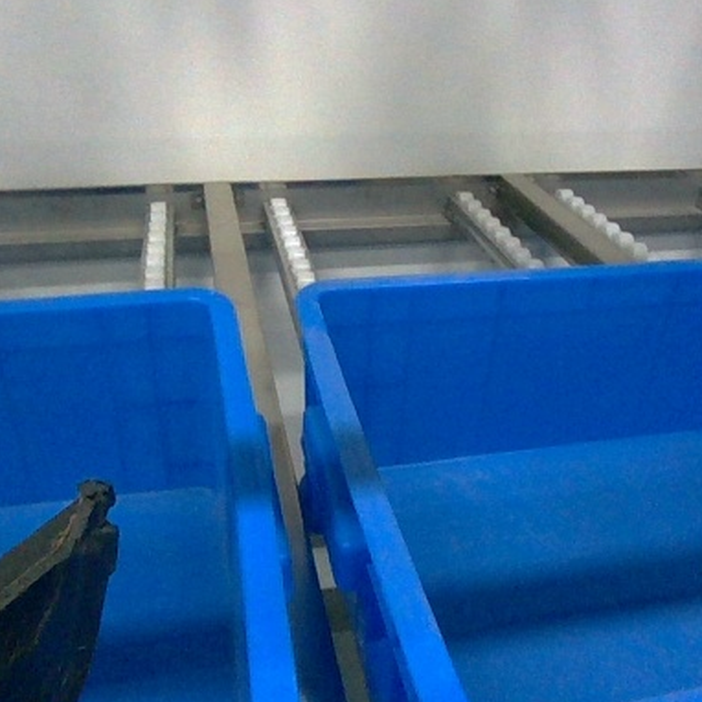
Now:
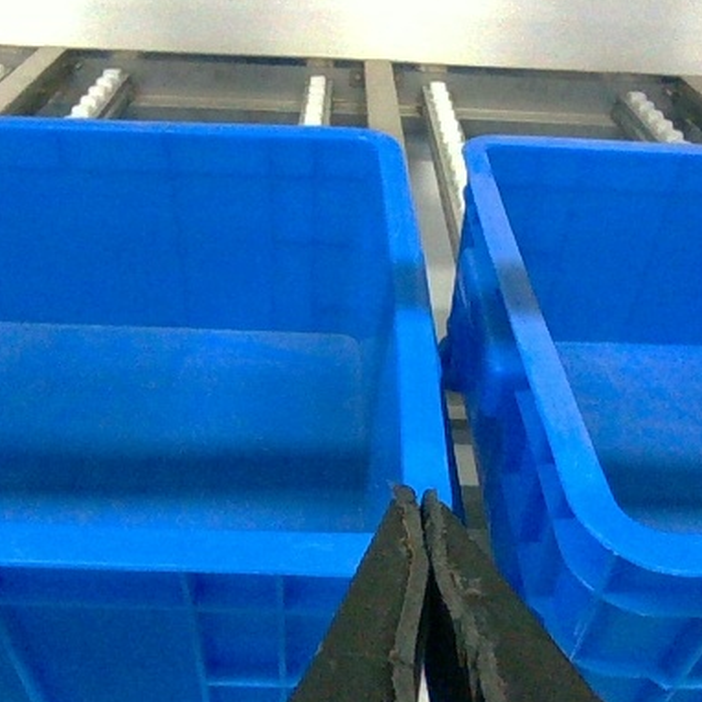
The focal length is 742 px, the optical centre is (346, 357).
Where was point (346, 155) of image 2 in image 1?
[181, 316]
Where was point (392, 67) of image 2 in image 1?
[231, 188]
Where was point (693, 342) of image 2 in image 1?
[540, 445]
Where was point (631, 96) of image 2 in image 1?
[459, 196]
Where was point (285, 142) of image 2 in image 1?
[117, 309]
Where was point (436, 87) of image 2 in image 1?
[277, 203]
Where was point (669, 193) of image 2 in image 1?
[495, 317]
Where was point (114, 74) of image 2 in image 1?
out of view
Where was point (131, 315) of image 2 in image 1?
out of view
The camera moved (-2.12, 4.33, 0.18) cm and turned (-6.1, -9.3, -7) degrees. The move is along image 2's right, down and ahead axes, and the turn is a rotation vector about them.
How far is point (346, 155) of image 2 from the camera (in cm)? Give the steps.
Same point in image 1: (181, 316)
Lens distortion: small
With the camera's turn undone = (181, 316) rotated by (6.1, 9.3, 7) degrees = (313, 225)
Shift in y = 225 − 155 = 70 px
Pixels from centre = 225 − 357 = -132 px
Depth = (focal length × move down − pixels from centre × move ahead) / shift = (742 × 4.33 − (-132) × 0.18) / 70 = (3212.86 − (-23.76)) / 70 = 3236.62 / 70 = 46.2 cm
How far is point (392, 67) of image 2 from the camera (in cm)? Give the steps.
Same point in image 1: (231, 188)
Lens distortion: small
With the camera's turn undone = (231, 188) rotated by (6.1, 9.3, 7) degrees = (377, 99)
Shift in y = 99 − 67 = 32 px
Pixels from centre = 99 − 357 = -258 px
Depth = (focal length × move down − pixels from centre × move ahead) / shift = (742 × 4.33 − (-258) × 0.18) / 32 = (3212.86 − (-46.44)) / 32 = 3259.3 / 32 = 101.9 cm
